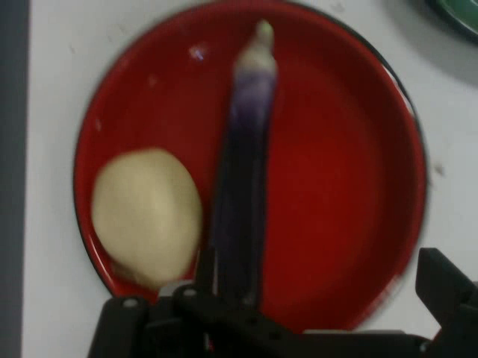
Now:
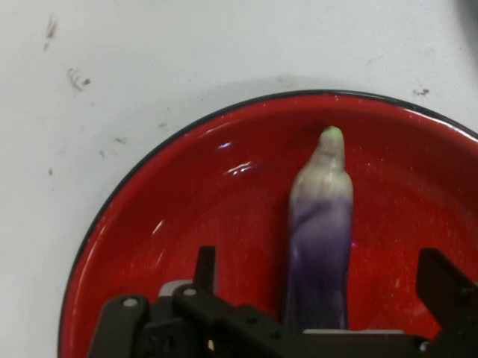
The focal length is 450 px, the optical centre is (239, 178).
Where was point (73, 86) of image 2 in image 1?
out of view
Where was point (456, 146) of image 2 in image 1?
[348, 44]
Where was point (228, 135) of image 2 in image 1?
[196, 26]
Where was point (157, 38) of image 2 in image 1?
out of view
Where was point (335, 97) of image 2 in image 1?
[269, 1]
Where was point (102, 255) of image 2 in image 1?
[102, 105]
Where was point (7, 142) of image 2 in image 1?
[38, 23]
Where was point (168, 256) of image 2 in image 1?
[149, 116]
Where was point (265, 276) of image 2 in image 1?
[216, 135]
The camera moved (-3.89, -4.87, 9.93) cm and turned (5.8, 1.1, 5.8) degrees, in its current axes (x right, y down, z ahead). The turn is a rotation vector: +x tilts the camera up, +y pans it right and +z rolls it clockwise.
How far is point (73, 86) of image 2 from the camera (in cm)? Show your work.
Match in image 1: out of view, so can't triangulate
Depth ≈ 27.2 cm
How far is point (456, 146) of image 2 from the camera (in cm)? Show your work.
Match in image 1: (348, 44)
Lens distortion: small
With the camera's turn undone = (348, 44) rotated by (-5.8, -1.1, -5.8) degrees = (325, 83)
Parallax in x = 325 − 456 = -131 px
Pixels from centre = 325 − 239 = 86 px
Depth = (focal length × move right − pixels from centre × move ahead) / parallax = (450 × (-3.89) − 86 × 9.93) / (-131) = (-1750.5 − 853.98) / (-131) = -2604.48 / (-131) = 19.9 cm
